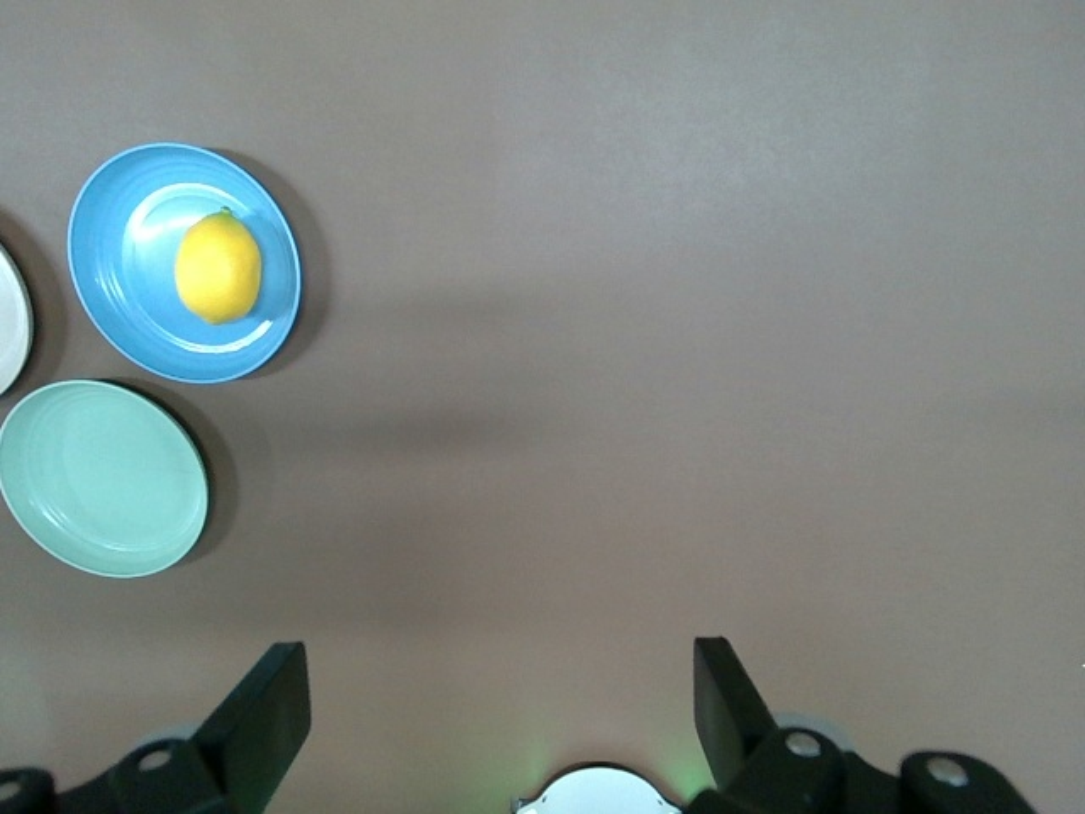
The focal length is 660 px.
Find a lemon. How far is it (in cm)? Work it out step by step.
Position in the image: (219, 267)
Edge pixels: (218, 214), (218, 323)
Apparent span = 323 - 214 = 109 px
Physical span ≈ 8.5 cm
Distance from the camera = focal length * physical span / apparent span = 660 * 8.5 / 109 = 51.5 cm
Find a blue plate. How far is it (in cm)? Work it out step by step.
Position in the image: (127, 321)
Edge pixels: (94, 172), (276, 354)
Apparent span = sqrt((276 - 94)^2 + (354 - 172)^2) = 257 px
Physical span ≈ 20.1 cm
Distance from the camera = focal length * physical span / apparent span = 660 * 20.1 / 257 = 51.6 cm
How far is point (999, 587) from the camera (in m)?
0.613
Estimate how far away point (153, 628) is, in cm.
67.9
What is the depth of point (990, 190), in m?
0.517
